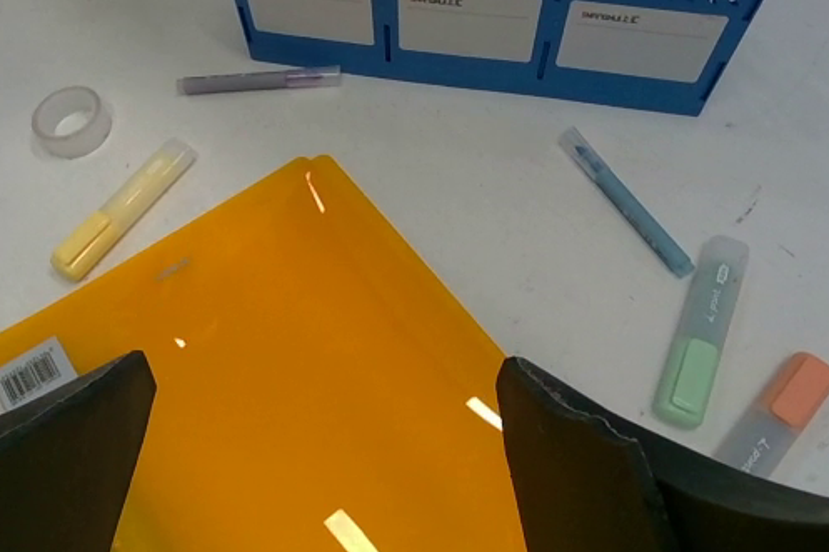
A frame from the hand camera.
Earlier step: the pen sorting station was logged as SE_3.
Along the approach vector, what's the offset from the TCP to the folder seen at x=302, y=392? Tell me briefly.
10.8 centimeters along the approach axis.
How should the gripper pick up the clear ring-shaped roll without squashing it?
Grip it gently by its rim.
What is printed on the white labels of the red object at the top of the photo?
That object is blue, not red; the print is too blurry to read.
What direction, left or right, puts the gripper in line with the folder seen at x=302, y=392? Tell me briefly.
It's left for the folder seen at x=302, y=392.
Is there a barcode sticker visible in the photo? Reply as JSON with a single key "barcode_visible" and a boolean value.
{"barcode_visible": true}
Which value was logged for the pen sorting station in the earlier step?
The pen sorting station was logged as SE_3.
